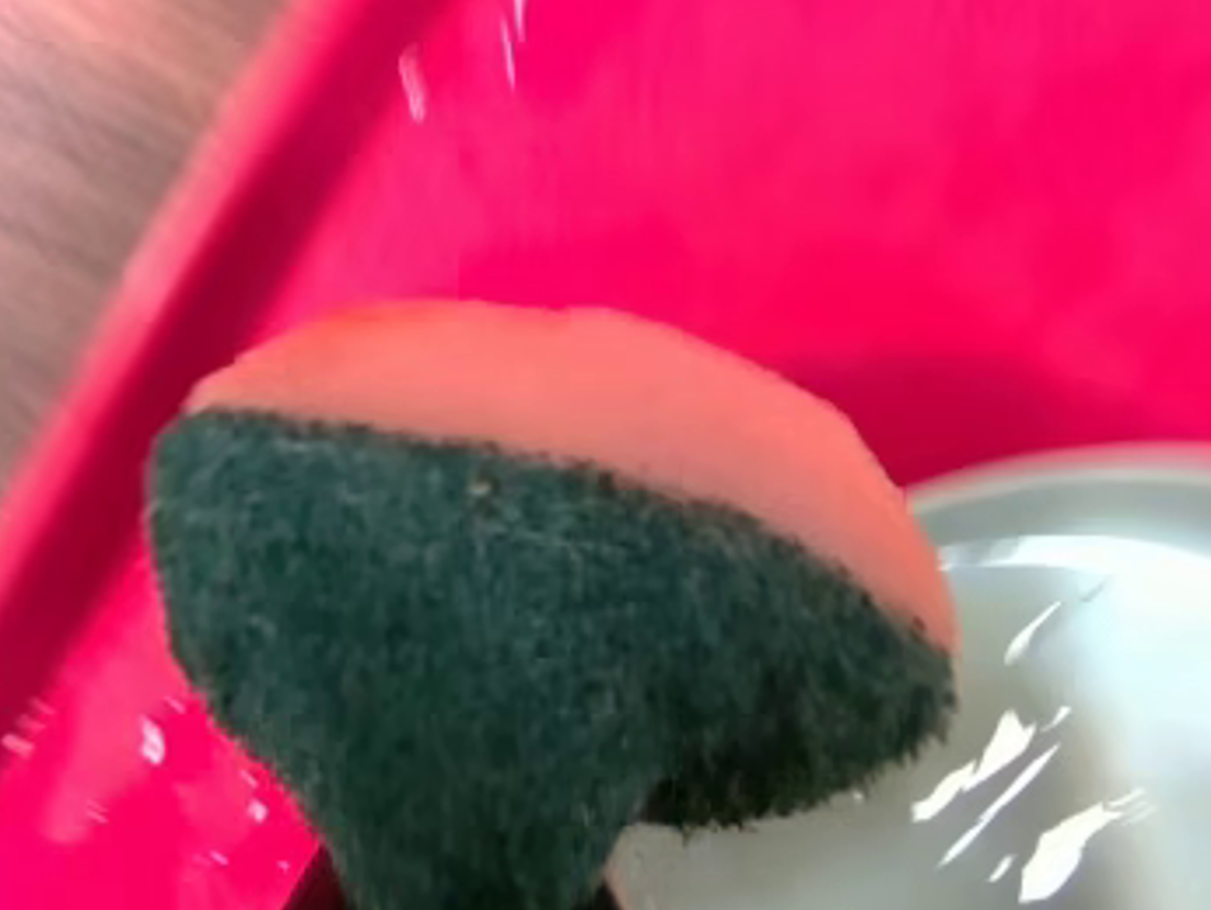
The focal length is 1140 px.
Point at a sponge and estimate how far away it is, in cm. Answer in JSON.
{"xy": [530, 624], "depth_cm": 7.0}
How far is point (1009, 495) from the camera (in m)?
0.153
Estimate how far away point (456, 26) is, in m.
0.141
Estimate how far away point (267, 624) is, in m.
0.071
